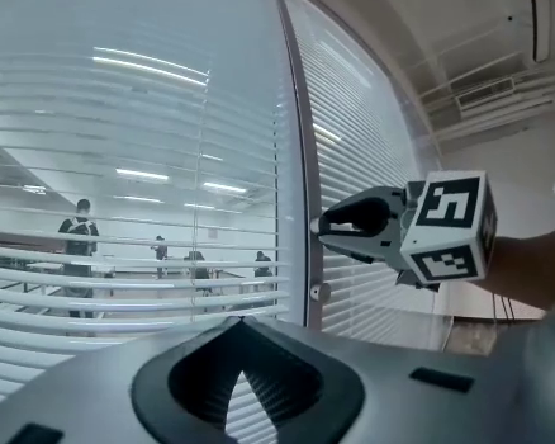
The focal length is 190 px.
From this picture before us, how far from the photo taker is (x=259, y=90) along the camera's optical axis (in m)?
0.287

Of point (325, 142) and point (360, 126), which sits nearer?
point (325, 142)

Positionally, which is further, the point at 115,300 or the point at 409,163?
the point at 409,163

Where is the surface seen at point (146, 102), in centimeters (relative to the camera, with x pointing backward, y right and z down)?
(-17.5, -15.1, -14.9)

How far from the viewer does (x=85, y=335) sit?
113mm

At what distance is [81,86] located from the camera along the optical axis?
0.122 meters

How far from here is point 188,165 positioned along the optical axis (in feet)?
0.672

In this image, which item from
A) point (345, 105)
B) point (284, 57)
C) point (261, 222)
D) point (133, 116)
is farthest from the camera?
point (345, 105)

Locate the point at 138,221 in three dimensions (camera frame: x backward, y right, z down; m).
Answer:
(-0.163, -0.141, -0.001)

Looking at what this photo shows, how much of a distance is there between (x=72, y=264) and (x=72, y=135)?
138 millimetres

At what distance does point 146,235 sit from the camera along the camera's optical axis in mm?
171

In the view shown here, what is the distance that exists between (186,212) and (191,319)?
0.124 metres

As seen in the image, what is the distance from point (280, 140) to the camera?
0.301 meters

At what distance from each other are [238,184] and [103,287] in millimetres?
199

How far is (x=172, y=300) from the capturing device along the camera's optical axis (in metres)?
0.179

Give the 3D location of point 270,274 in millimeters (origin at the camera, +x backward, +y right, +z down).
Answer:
(-263, -9, 74)

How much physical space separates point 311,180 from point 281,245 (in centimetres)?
11.7

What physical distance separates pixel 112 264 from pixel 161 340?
140mm

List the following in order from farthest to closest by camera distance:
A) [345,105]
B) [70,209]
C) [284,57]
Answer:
1. [345,105]
2. [284,57]
3. [70,209]

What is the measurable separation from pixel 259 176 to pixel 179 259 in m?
0.155

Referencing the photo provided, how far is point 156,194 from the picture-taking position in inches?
7.11

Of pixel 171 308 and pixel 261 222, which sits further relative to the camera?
pixel 261 222

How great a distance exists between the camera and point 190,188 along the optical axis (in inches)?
8.07
